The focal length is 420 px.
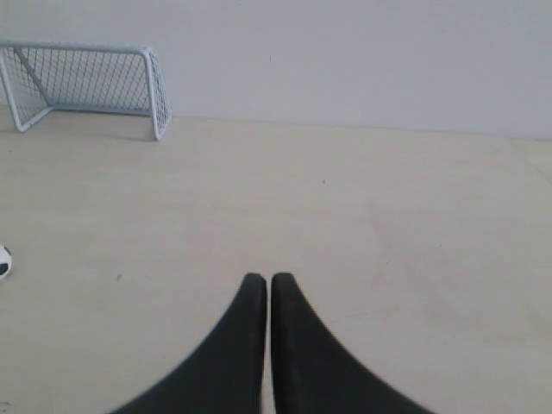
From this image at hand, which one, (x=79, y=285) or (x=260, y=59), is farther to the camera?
(x=260, y=59)

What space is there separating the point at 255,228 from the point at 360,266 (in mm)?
115

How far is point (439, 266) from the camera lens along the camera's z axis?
41.3cm

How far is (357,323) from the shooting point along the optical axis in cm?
35.1

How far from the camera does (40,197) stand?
0.480 meters

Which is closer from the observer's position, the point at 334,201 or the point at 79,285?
the point at 79,285

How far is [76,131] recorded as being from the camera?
2.034 feet

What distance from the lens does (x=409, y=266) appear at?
1.349 feet

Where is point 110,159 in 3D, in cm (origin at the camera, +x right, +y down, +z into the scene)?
(-21.4, -3.9, 55.7)

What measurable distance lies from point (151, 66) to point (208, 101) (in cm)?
12.1

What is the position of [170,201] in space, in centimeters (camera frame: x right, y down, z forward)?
(-11.9, 1.4, 48.3)

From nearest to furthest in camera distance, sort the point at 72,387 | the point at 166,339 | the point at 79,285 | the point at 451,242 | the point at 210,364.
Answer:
the point at 210,364
the point at 72,387
the point at 166,339
the point at 79,285
the point at 451,242

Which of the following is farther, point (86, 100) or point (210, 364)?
point (86, 100)

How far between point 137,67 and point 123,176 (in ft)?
0.626

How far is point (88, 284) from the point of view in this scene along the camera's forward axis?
0.373m

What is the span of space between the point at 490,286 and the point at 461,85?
34.2 cm

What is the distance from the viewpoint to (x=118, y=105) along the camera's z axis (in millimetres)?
669

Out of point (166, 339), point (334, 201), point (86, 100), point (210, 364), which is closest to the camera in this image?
point (210, 364)

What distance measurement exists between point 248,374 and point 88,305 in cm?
32.8

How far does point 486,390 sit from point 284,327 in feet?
0.949

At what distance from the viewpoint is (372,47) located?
23.63 inches

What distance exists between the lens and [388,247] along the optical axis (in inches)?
17.06

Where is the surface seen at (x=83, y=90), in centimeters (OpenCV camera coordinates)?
(-29.2, -15.0, 65.4)
